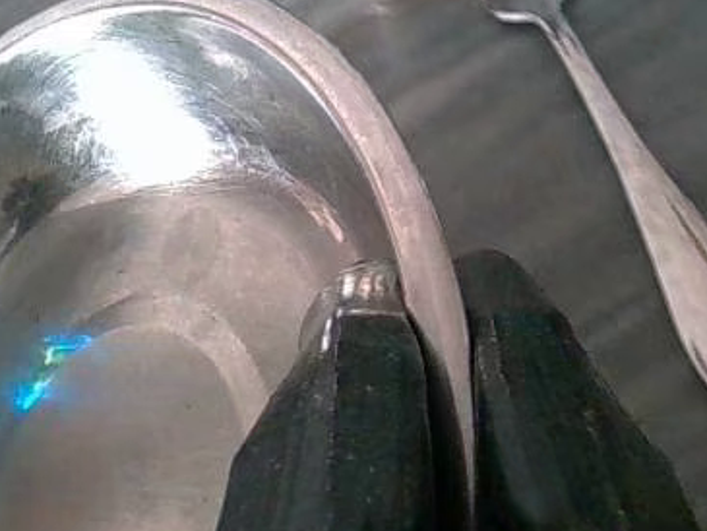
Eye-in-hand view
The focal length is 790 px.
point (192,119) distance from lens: 15.0 cm
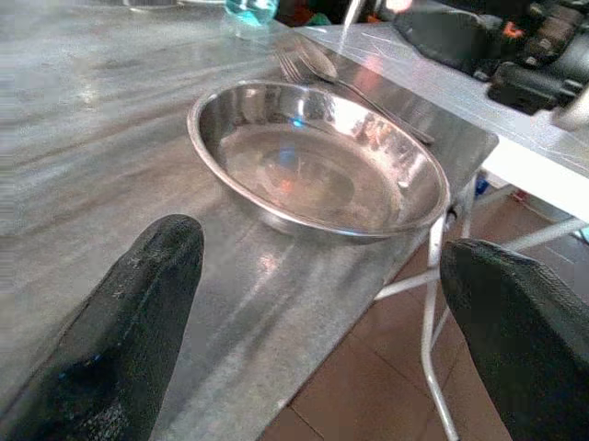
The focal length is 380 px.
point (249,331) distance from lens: 15.1 cm
